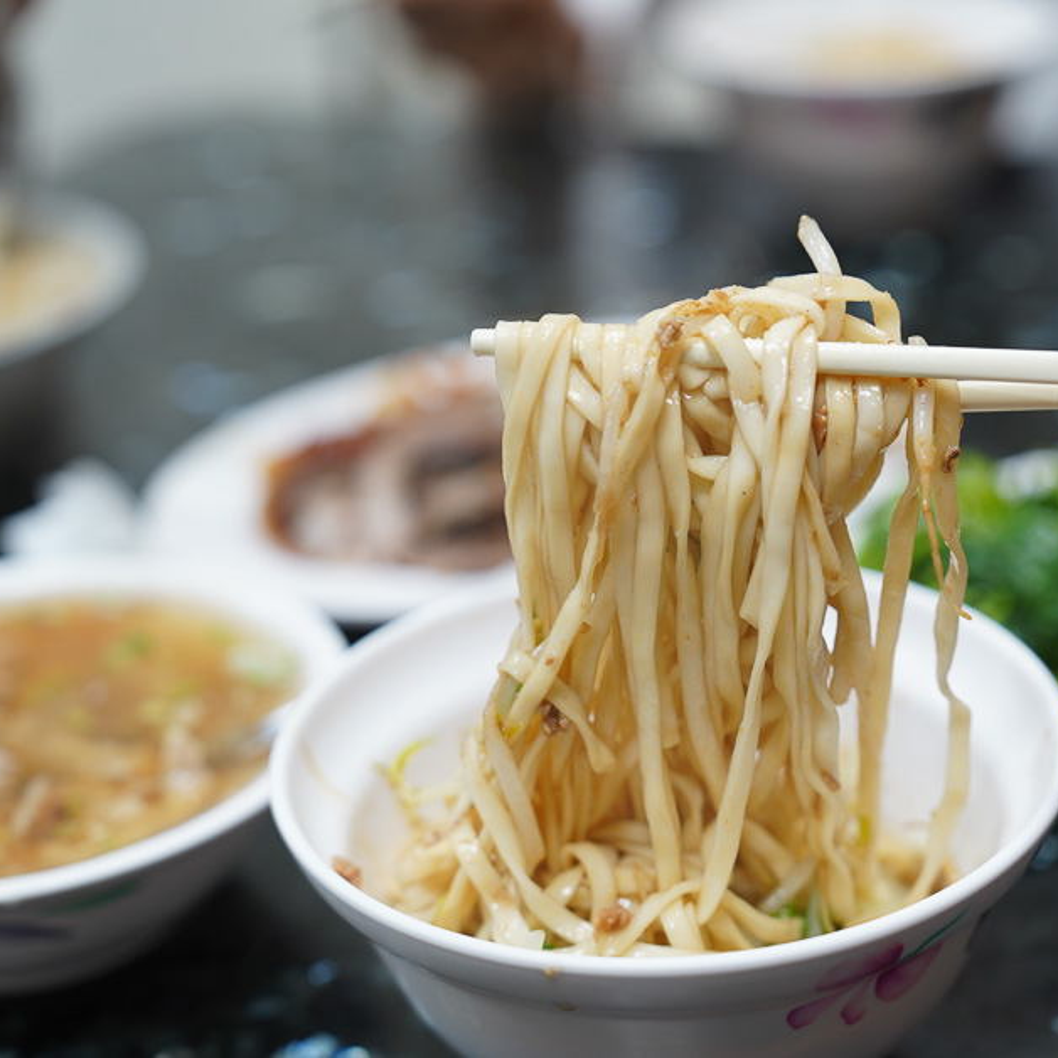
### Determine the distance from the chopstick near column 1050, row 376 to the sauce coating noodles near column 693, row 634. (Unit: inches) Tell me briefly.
I'd say 2.8 inches.

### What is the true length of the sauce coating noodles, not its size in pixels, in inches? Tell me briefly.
Best guess, 4.9 inches.

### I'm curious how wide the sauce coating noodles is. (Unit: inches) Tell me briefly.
The sauce coating noodles: about 2.9 inches.

